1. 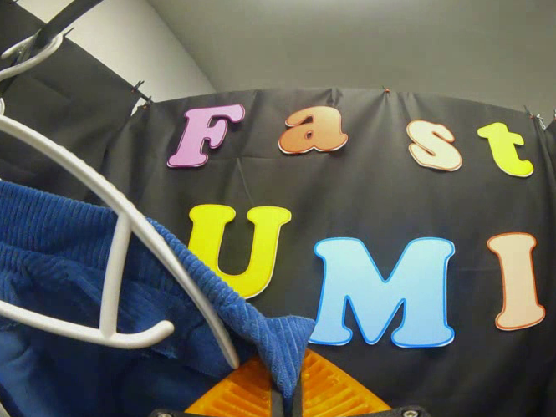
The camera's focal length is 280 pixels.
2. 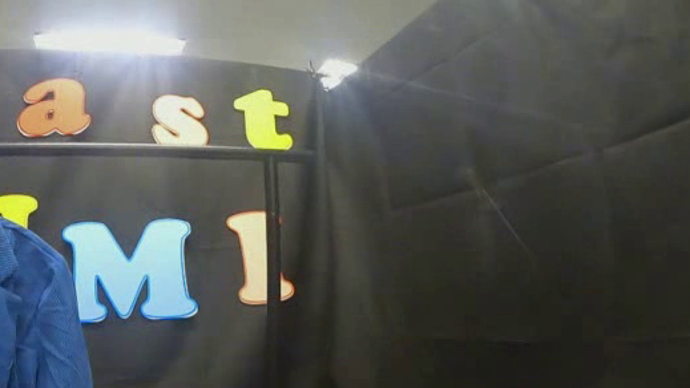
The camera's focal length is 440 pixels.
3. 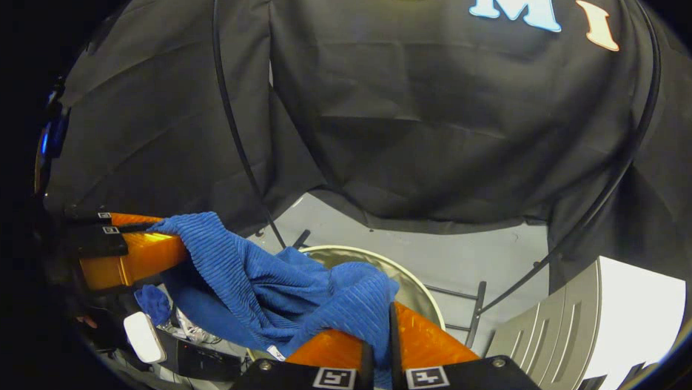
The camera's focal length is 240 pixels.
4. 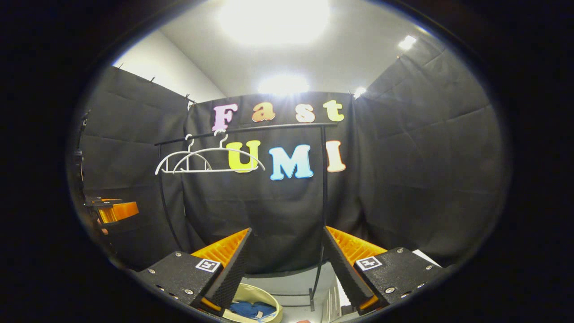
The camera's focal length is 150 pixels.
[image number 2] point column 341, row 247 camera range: 119.6 cm
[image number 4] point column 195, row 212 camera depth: 101.4 cm
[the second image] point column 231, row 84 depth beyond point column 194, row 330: 40.9 cm
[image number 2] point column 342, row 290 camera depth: 114.2 cm
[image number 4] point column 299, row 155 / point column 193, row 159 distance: 97.9 cm
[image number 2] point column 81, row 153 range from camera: 40.7 cm
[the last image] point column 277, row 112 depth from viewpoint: 126.4 cm
